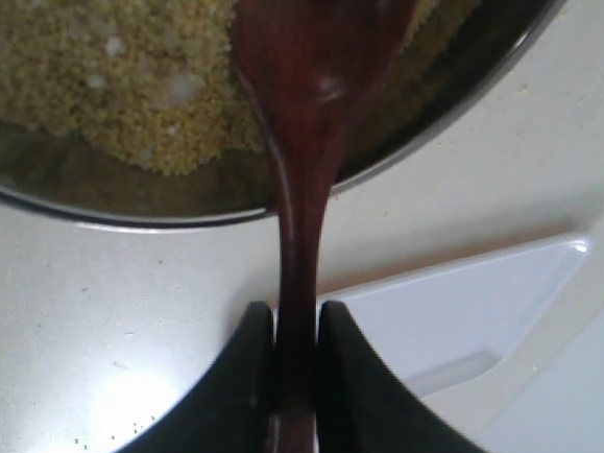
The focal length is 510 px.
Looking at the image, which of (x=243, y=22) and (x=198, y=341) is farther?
(x=198, y=341)

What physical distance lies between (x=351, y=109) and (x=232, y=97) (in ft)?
0.093

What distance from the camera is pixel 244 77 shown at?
0.104 meters

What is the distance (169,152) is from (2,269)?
0.113 m

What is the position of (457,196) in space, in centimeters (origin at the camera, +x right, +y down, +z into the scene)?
(8.2, -1.6, 27.2)

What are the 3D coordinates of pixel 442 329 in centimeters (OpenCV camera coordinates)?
(10.5, 7.7, 39.1)

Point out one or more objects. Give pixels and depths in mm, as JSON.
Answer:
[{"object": "steel bowl", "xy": [487, 74], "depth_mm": 116}, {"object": "millet", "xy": [102, 69], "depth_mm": 102}, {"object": "wooden spoon", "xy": [315, 69], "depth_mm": 101}]

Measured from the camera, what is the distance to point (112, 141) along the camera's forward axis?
0.111 meters

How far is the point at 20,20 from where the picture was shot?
3.56 inches

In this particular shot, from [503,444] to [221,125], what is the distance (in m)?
0.746

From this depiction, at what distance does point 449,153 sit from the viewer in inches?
9.54

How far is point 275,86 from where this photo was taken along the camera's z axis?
0.102 m

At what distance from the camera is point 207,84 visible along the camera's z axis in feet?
0.364

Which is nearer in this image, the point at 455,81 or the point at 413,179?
the point at 455,81

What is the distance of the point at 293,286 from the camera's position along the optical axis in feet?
0.339

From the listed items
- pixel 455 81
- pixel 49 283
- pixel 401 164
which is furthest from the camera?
pixel 401 164

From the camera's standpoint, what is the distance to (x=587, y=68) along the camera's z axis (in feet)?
0.775

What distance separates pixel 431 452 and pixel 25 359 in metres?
0.218
